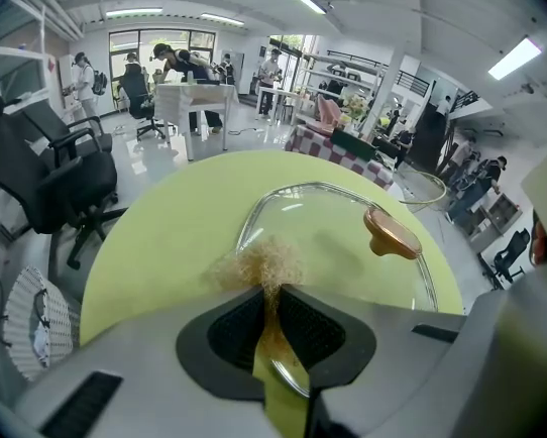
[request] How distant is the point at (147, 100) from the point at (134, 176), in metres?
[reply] ~1.401 metres
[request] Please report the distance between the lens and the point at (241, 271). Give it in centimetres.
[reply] ~11.1 centimetres
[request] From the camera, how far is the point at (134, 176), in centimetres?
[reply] ~122.5 centimetres
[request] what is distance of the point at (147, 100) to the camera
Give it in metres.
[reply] ~1.487 metres
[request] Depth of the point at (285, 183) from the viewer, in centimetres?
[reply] ~26.1 centimetres
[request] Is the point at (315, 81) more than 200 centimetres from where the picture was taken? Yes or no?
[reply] yes
